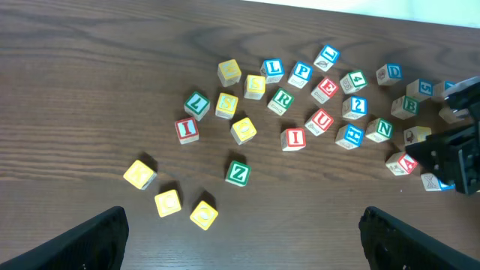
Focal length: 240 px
Which is closer, the blue-faced cube located at (302, 70) or the block located at (140, 175), to the gripper fingertips?
Options: the block | the blue-faced cube
=> the block
How far off are the gripper fingertips from the yellow wooden cube located at (167, 202)?
Options: 26.8 cm | 48.5 cm | 14.8 cm
=> 26.8 cm
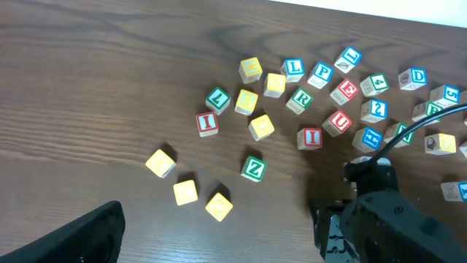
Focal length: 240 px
How far off are the gripper fingertips from the yellow wooden cube located at (161, 164)?
Options: 52.8 cm | 14.3 cm | 7.4 cm | 27.4 cm
=> 27.4 cm
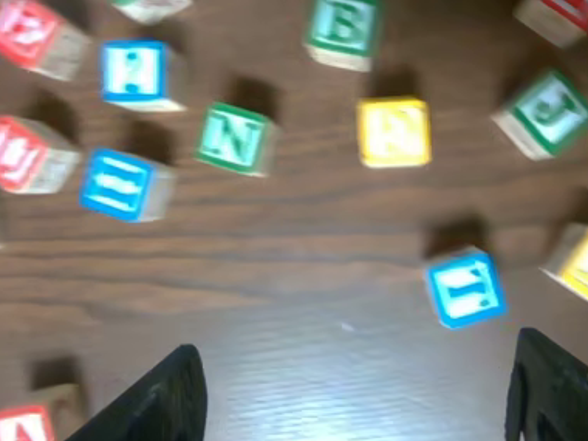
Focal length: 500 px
How far off are the gripper fingertips from the yellow cube located at (393, 123)?
Options: 16.4 cm | 8.7 cm
=> 16.4 cm
